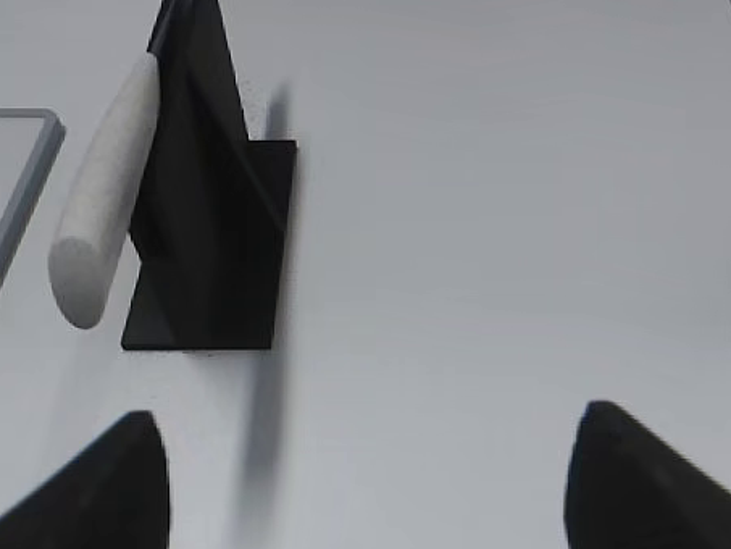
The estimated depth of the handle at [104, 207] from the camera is 27 centimeters.
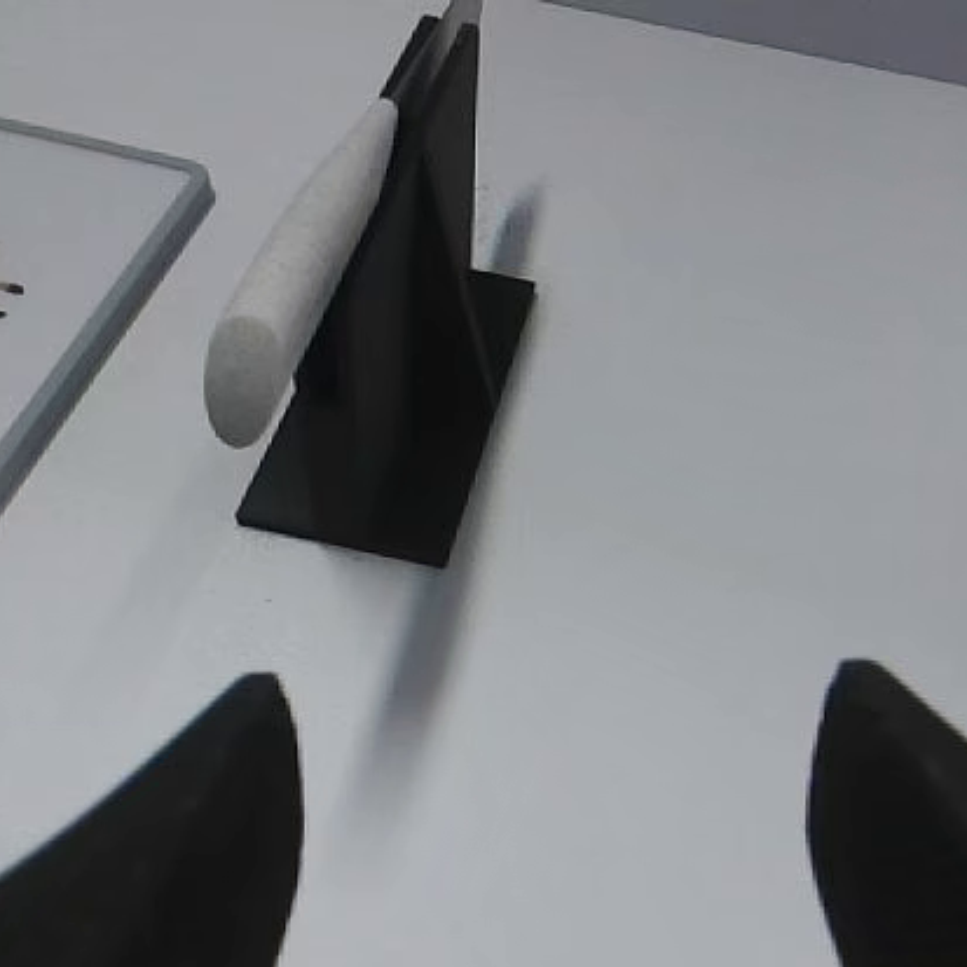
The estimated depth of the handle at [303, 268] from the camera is 29 centimeters.
